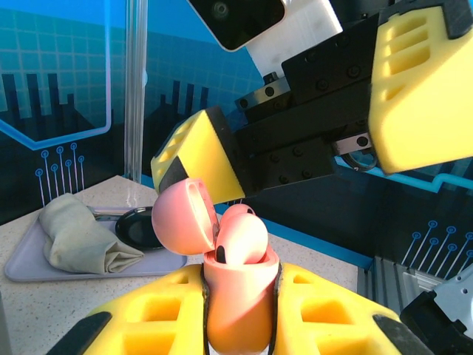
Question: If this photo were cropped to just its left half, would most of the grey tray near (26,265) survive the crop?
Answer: yes

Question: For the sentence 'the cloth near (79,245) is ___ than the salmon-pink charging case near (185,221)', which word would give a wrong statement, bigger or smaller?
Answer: smaller

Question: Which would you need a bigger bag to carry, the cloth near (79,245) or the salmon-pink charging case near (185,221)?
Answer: the cloth

